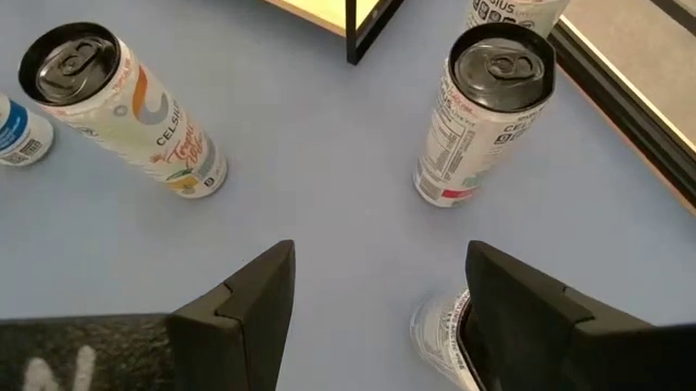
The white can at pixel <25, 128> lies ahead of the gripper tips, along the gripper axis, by 9 inches.
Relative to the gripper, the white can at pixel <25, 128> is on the left.
